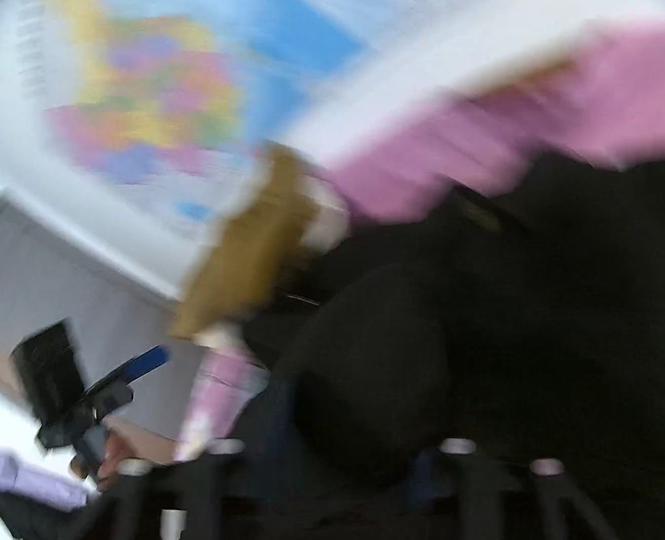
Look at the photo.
Operator: Measure the surface at (386, 196) to the surface at (271, 118), straight line. Answer in a sentence.
Robot: The surface at (386, 196) and the surface at (271, 118) are 0.200 m apart.
Operator: Find the depth of the surface at (386, 196). Answer in a sentence.
Robot: Measured from the camera, the surface at (386, 196) is 0.443 m away.
Operator: Roughly how far is the surface at (288, 207) from the surface at (108, 255) in the actual scene? Answer in a sentence.
Robot: The distance from the surface at (288, 207) to the surface at (108, 255) is 1.398 m.
